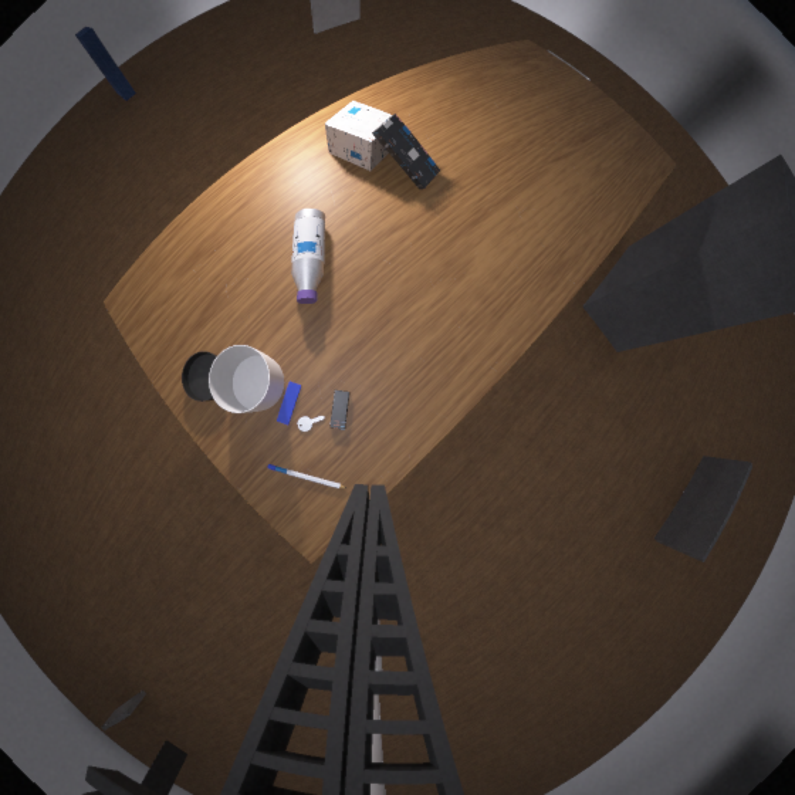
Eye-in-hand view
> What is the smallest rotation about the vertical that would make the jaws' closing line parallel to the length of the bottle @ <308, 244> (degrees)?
about 87°
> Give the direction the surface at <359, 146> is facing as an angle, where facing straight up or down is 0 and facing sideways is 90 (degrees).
about 90°
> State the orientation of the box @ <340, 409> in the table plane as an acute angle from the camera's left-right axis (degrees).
about 83°
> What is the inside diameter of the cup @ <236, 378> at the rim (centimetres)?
about 9cm
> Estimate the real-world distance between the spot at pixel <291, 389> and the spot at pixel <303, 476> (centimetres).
about 13cm
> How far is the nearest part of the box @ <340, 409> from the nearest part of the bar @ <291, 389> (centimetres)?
about 5cm
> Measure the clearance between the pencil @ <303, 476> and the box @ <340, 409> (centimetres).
about 8cm
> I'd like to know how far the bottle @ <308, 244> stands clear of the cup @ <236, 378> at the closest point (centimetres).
about 9cm
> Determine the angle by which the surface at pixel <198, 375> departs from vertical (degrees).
about 90°
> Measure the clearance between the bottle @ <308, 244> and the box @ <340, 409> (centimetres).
about 13cm
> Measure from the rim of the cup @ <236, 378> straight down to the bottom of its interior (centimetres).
about 8cm
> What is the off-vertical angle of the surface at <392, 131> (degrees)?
about 50°
